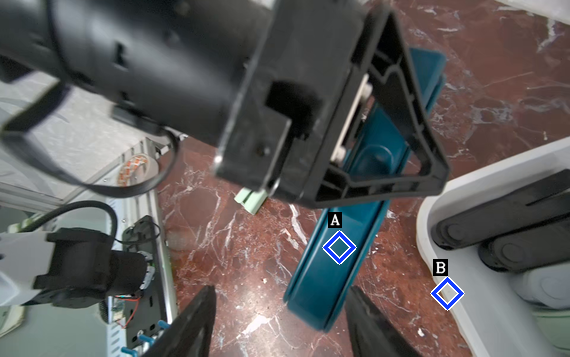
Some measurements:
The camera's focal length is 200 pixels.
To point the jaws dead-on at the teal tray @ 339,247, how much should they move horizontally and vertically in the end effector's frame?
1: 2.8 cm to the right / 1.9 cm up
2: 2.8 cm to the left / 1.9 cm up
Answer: 1: 2.8 cm to the right / 1.9 cm up
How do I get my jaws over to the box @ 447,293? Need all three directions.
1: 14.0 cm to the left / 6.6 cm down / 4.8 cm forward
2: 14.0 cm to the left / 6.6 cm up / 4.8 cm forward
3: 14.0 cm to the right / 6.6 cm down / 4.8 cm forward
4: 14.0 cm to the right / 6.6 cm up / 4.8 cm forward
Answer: 3: 14.0 cm to the right / 6.6 cm down / 4.8 cm forward
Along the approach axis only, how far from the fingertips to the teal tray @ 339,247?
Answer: 0.9 cm.
